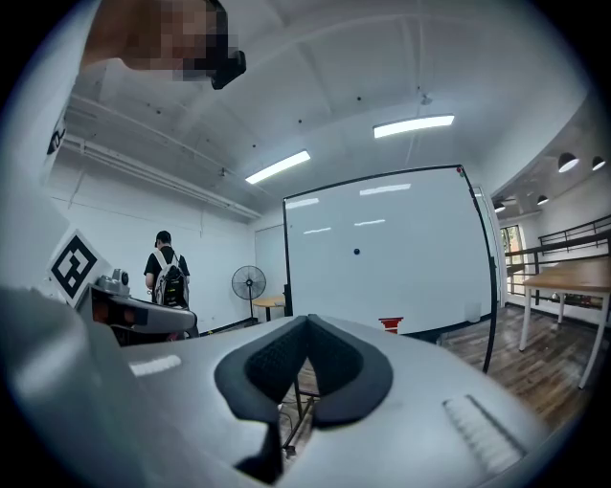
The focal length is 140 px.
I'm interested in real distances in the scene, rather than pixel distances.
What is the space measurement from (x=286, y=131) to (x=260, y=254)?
267.9 cm

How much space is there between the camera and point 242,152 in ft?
8.468

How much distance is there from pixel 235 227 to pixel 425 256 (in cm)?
360.3

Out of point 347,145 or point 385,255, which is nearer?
point 385,255

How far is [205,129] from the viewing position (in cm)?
186.0

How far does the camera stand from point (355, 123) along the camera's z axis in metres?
2.031

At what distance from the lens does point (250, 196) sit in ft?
11.513

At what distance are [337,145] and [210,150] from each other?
2591 millimetres

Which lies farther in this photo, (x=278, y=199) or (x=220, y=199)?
(x=278, y=199)

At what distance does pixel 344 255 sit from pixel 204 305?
298.2 centimetres

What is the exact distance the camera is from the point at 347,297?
0.702 meters

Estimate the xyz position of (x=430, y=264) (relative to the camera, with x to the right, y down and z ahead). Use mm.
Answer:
(610, 101, 574)

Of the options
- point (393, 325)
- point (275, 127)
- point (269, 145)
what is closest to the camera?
point (393, 325)

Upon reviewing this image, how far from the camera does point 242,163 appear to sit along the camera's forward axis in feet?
9.391

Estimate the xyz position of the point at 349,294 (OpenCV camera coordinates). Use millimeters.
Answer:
(222, 257, 701)

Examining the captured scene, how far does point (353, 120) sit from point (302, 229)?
2475 mm

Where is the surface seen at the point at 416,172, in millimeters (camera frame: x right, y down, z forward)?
(620, -401, 646)

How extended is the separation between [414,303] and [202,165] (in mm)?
3469

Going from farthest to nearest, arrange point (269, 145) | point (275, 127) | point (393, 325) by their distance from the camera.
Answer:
point (269, 145), point (275, 127), point (393, 325)

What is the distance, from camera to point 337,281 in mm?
731

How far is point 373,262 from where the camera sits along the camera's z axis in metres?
0.679

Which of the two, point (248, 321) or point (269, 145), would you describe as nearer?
point (269, 145)

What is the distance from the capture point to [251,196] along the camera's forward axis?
3.526 meters
